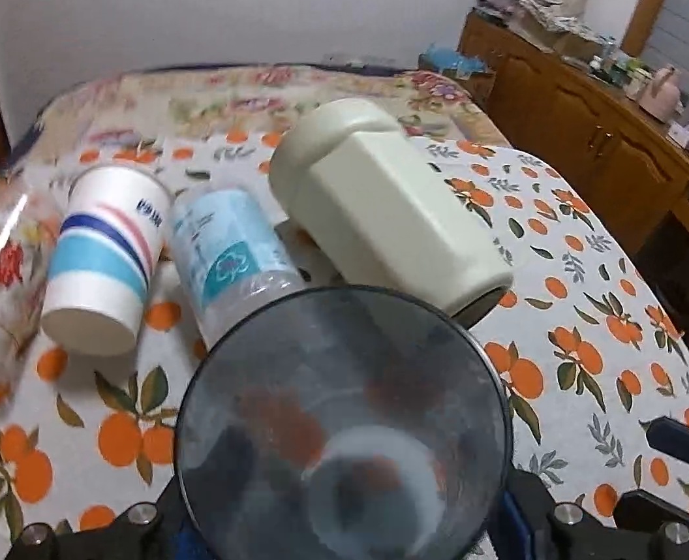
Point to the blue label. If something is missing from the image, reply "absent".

226,262

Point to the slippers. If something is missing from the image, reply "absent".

absent

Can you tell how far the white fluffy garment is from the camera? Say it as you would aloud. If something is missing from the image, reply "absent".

absent

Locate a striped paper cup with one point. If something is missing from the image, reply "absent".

108,262

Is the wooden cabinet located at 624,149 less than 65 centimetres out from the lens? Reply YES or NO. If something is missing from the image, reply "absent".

NO

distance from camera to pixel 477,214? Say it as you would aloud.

thirty-two centimetres

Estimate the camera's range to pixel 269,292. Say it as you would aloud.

seventeen centimetres

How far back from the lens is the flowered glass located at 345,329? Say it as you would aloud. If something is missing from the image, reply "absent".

absent

